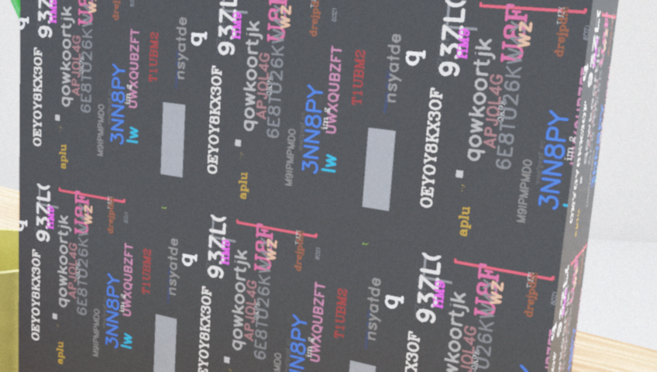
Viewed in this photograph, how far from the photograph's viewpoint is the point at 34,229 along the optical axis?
0.361 meters

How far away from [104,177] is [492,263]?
5.98 inches

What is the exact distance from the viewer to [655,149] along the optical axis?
11.755ft

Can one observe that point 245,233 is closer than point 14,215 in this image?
Yes

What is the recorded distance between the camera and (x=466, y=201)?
284 mm

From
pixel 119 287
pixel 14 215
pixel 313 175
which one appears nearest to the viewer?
pixel 313 175

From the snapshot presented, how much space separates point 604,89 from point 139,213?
174 mm

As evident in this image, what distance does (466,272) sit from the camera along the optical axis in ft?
0.942

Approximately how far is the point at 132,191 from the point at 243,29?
77mm

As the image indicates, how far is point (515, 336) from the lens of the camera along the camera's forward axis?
28.3cm

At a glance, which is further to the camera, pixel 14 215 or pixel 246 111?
pixel 14 215

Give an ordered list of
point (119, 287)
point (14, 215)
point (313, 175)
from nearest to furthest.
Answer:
point (313, 175) → point (119, 287) → point (14, 215)

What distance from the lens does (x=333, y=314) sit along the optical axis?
0.310 meters

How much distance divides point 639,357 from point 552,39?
38.5 centimetres

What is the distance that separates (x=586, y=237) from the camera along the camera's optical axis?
0.319 m

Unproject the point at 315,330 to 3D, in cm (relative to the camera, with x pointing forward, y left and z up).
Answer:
(31.3, 0.4, -5.0)

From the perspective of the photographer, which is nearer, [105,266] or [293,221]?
[293,221]

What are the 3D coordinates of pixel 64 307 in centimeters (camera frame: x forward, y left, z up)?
(36.0, 10.6, -4.9)

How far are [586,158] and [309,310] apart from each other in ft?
0.350

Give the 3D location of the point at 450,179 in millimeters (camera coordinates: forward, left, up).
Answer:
(285, -39, 2)

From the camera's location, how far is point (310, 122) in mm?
303

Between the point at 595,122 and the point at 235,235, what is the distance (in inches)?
5.11

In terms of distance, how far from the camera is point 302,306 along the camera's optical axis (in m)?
0.314
